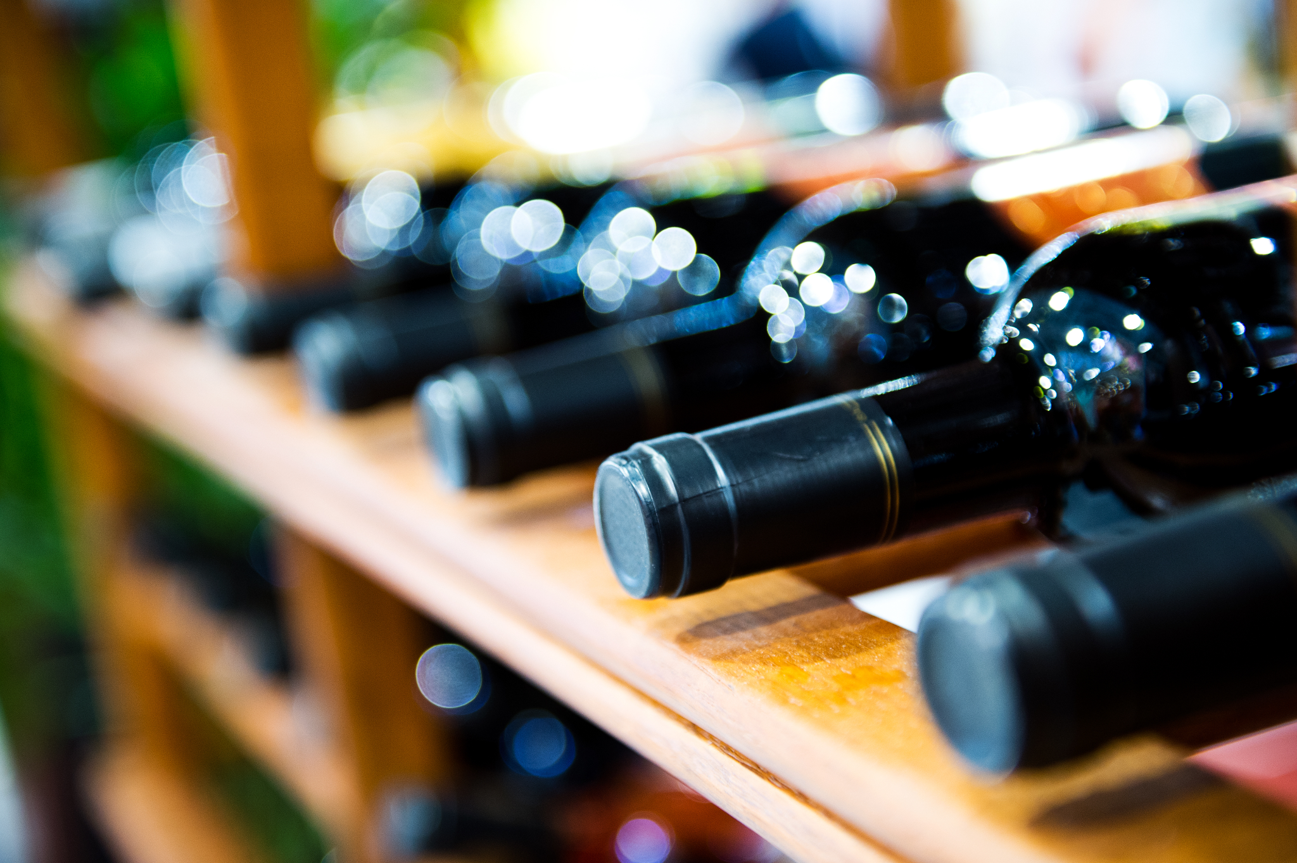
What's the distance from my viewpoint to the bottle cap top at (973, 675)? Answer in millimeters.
roughly 289 mm
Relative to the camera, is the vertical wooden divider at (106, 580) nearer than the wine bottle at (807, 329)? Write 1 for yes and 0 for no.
0
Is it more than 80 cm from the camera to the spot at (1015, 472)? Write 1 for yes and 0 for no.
0
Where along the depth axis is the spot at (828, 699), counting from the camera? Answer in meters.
roughly 0.330 m
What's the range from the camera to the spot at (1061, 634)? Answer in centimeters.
roughly 28.4 cm
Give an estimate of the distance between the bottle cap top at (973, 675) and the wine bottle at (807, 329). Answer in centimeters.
roughly 14.7 cm
